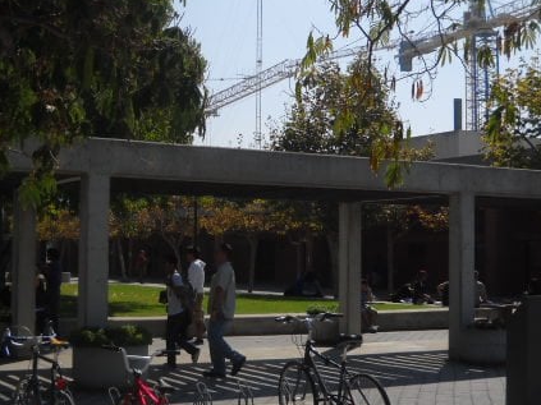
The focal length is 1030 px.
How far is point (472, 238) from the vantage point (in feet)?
58.4

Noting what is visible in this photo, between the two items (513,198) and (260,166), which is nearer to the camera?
(260,166)

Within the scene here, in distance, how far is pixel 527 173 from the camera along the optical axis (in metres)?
18.1

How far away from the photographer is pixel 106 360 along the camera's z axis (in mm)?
13259

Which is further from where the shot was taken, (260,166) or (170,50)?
(260,166)

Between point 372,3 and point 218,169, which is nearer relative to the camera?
point 372,3

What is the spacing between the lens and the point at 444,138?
164 feet

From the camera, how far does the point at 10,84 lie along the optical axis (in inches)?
403

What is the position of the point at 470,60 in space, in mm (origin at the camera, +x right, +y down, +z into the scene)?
(1738, -1236, 8887)

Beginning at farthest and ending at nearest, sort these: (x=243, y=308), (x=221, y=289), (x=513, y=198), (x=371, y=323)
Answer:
(x=243, y=308) > (x=371, y=323) > (x=513, y=198) > (x=221, y=289)

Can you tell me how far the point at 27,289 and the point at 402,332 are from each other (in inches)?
380

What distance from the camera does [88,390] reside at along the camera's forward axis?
1329 cm

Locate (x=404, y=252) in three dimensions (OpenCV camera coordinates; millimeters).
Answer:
(6584, 2443, 50358)

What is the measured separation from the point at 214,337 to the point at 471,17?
620cm

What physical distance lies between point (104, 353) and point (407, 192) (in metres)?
6.55

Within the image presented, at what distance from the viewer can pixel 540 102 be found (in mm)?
24300

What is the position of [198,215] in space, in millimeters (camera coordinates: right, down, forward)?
(-3371, 599, 48441)

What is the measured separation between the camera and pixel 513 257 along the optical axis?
44.3m

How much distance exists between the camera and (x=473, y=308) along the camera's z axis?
17.4 metres

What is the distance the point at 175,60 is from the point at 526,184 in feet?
31.4

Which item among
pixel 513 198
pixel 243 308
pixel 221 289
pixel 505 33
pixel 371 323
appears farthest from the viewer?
pixel 243 308

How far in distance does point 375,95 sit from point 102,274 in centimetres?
561

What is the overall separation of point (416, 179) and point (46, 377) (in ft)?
22.4
